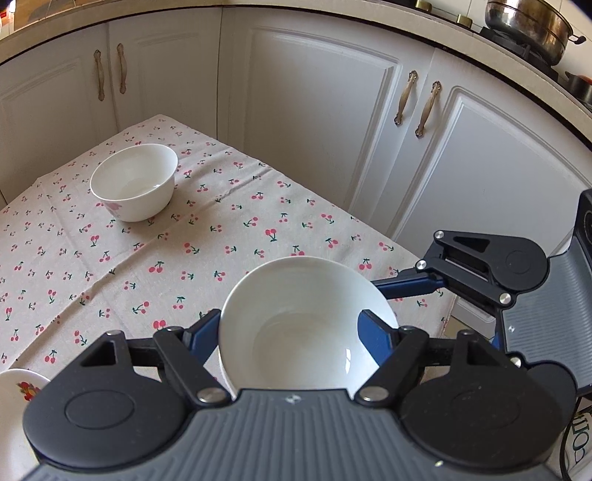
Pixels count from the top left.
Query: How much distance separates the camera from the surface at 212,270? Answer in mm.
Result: 264
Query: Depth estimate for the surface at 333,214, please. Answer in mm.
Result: 337
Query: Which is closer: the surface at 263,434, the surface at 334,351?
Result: surface at 263,434
